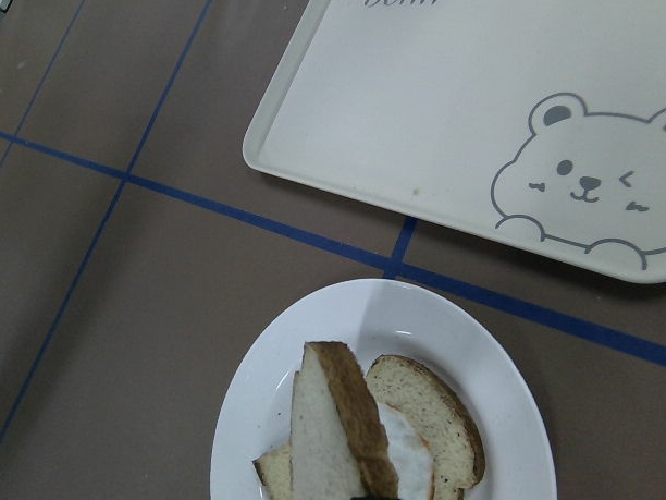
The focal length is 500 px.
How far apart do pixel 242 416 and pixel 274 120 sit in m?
0.278

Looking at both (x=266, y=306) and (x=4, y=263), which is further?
(x=4, y=263)

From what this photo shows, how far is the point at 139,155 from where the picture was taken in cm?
61.1

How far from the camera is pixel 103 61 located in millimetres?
758

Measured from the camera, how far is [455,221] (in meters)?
0.342

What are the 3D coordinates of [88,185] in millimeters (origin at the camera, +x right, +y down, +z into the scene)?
(-321, -84, 659)

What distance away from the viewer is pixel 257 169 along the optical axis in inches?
18.31

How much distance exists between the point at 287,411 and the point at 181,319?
0.169 meters

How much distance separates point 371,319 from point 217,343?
0.169 meters

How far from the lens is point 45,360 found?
22.89 inches

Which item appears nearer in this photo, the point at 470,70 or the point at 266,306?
the point at 470,70

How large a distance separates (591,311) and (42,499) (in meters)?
0.534

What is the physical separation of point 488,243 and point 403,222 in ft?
0.219

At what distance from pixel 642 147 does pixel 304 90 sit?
11.56 inches

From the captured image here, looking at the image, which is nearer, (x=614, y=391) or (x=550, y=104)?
(x=614, y=391)

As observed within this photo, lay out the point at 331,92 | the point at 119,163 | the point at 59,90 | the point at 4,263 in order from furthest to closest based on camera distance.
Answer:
1. the point at 59,90
2. the point at 4,263
3. the point at 119,163
4. the point at 331,92

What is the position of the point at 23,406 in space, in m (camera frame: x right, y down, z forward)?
(-0.357, 0.181, 0.575)

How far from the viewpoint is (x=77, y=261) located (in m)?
0.612

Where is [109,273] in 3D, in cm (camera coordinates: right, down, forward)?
(-25.1, 2.7, 56.4)

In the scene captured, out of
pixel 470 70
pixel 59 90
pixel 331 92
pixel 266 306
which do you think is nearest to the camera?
pixel 470 70

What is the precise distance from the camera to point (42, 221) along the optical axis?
701 millimetres

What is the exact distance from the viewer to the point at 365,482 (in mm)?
129

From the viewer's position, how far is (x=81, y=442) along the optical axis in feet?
1.623
